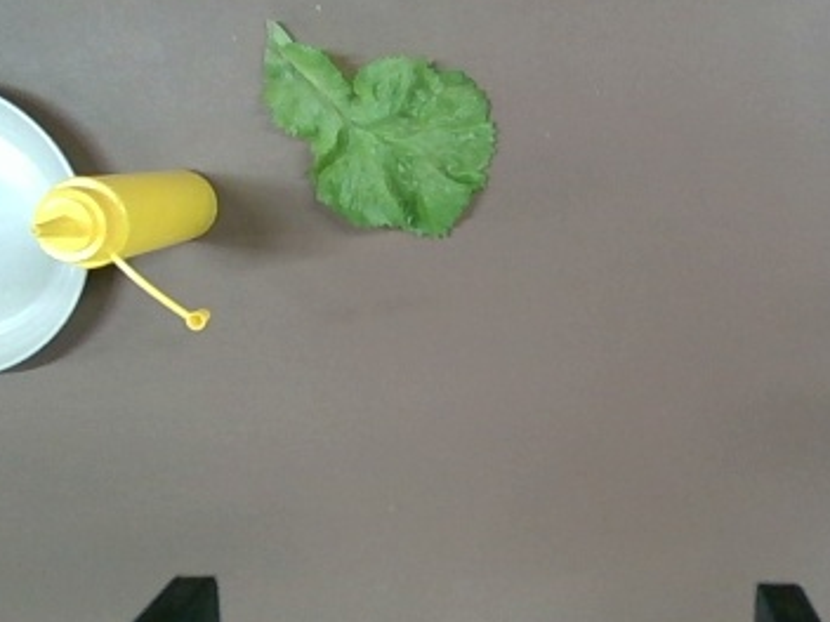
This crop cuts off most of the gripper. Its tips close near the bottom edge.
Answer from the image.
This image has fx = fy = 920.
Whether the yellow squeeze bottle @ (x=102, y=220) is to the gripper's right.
Nope.
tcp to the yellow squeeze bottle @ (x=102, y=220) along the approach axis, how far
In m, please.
0.309 m.
